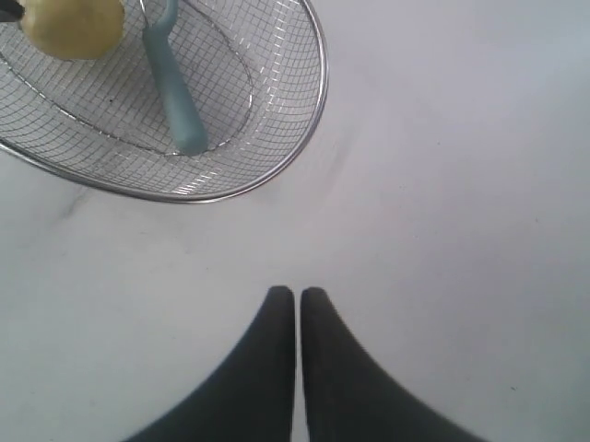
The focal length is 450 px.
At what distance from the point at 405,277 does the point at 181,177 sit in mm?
200

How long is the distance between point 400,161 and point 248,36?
16.5cm

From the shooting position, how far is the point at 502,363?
1.276ft

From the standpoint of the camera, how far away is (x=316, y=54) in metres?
0.319

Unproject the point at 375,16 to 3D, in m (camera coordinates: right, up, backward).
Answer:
(0.072, 0.165, -0.407)

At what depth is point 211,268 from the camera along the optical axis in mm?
350

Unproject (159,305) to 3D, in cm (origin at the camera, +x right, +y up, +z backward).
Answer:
(-10.0, -7.7, -33.9)

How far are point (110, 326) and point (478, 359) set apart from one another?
0.296 metres

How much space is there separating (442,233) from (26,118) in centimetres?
34.0

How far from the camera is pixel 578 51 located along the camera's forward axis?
0.448 m

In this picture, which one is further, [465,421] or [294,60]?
[465,421]

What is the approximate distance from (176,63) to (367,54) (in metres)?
0.164

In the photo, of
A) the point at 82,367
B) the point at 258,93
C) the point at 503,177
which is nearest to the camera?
the point at 82,367

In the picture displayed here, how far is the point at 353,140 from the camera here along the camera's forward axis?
0.388 metres

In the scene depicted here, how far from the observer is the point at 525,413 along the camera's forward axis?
1.268ft

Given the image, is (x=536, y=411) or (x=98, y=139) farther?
(x=536, y=411)

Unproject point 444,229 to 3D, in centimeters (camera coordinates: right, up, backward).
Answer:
(13.0, -2.4, -39.5)

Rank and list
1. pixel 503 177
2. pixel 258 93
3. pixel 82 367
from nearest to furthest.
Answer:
pixel 82 367
pixel 258 93
pixel 503 177

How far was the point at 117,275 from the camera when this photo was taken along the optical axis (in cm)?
33.5

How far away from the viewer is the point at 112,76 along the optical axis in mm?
350

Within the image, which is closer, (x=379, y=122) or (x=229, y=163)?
(x=229, y=163)

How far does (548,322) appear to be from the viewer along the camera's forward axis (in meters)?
0.403

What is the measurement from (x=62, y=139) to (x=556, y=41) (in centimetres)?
45.1
